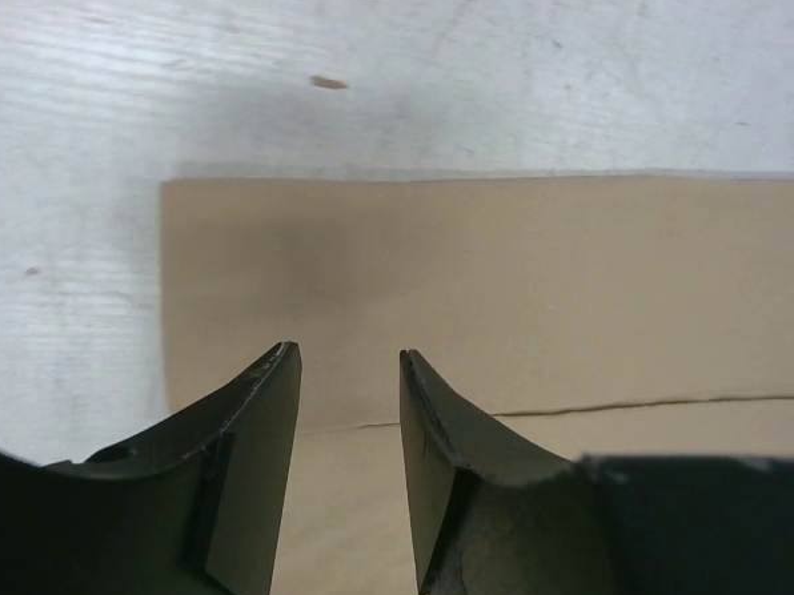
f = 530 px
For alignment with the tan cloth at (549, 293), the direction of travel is right.
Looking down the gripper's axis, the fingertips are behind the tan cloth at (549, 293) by 0.070 m.
